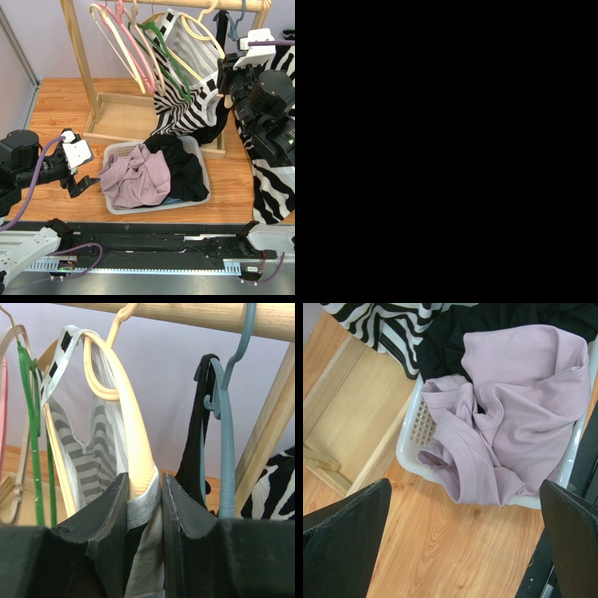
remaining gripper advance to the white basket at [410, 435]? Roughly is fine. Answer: I'd say 0.22 metres.
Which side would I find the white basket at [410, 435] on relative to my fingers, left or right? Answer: It's left for the white basket at [410, 435].
